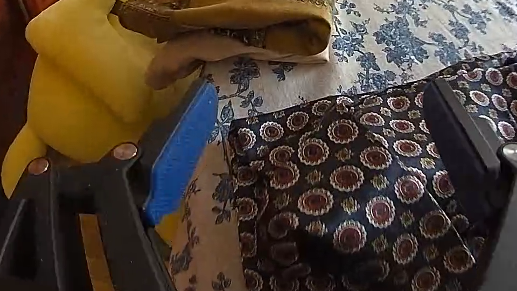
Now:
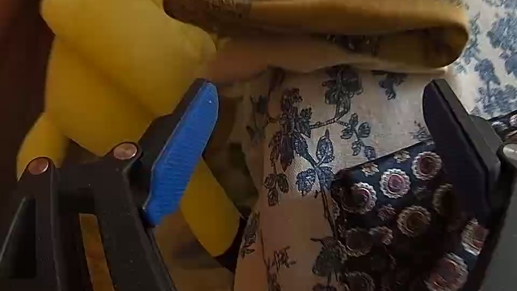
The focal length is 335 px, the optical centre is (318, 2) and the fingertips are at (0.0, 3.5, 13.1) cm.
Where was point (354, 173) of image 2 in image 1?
[240, 122]
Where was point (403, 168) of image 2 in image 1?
[279, 122]
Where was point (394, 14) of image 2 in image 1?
[267, 12]
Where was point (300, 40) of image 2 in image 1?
[212, 39]
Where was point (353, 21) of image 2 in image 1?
[240, 19]
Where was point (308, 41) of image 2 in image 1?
[217, 39]
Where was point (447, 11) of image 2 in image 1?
[309, 8]
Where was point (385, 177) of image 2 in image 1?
[264, 126]
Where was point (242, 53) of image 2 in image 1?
[174, 51]
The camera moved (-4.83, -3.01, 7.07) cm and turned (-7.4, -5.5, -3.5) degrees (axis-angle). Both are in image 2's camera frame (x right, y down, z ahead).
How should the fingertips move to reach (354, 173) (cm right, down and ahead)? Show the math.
In image 1: (240, 122)
Lens distortion: large, but it mostly cancels out here
Corrected for the turn = (240, 122) rotated by (7.4, 5.5, 3.5) degrees = (270, 70)
Parallax in y = 70 − 173 = -103 px
Pixels from centre = 70 − 2 = 68 px
Depth = (focal length × move down − pixels from centre × move ahead) ÷ parallax = (335 × (-3.01) − 68 × 7.07) ÷ (-103) = (-1008.35 − 480.76) ÷ (-103) = -1489.11 ÷ (-103) = 14.5 cm
Right of the camera ≈ 1.7 cm
Down from the camera ≈ 8.2 cm
Offset = (right, down, depth) − fingertips = (1.7, 8.2, 14.5) − (0.0, 3.5, 13.1) = (1.7, 4.7, 1.4) cm
Is that point where the fingertips would close? no
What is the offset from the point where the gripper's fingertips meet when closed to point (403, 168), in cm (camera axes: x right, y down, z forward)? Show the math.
In image 1: (279, 122)
Lens distortion: too large to triangulate
Estimated depth ≈ 14.0 cm
Right of the camera ≈ 4.0 cm
Down from the camera ≈ 7.8 cm
Offset = (right, down, depth) − fingertips = (4.0, 7.8, 14.0) − (0.0, 3.5, 13.1) = (4.0, 4.3, 0.9) cm
Is that point where the fingertips would close? no
